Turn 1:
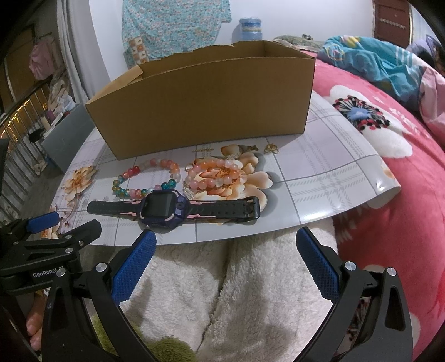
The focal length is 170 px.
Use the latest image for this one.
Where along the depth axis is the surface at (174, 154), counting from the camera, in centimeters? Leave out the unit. 23.3
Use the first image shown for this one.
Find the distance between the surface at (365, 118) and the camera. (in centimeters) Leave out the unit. 20.9
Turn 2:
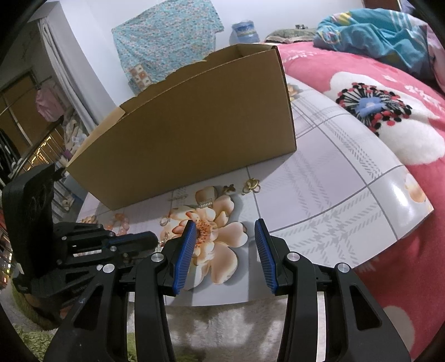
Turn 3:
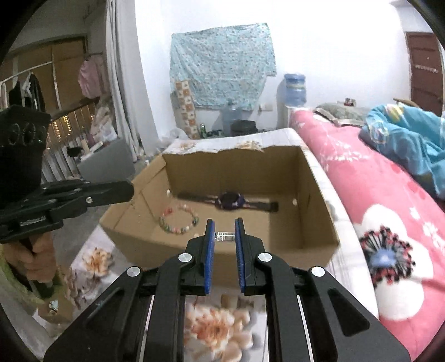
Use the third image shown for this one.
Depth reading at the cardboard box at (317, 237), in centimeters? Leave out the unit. 18.0
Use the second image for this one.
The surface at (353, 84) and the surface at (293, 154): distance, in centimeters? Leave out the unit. 17.1
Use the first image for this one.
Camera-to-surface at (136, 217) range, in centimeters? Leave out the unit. 17.4
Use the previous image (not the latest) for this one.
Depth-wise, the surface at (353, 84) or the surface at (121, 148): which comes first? surface at (121, 148)
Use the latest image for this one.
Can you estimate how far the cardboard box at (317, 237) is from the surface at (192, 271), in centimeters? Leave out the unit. 16.7
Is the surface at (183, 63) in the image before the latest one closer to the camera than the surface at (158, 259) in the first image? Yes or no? no
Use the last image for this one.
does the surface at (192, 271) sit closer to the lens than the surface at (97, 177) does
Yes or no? yes
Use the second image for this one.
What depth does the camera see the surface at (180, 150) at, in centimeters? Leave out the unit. 16.7
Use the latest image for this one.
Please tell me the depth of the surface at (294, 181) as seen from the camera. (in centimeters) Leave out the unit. 33.3
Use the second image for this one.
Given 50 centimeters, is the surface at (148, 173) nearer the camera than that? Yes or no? yes
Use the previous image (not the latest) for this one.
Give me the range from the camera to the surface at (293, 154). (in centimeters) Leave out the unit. 17.8
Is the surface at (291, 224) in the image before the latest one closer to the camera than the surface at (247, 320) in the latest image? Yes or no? yes
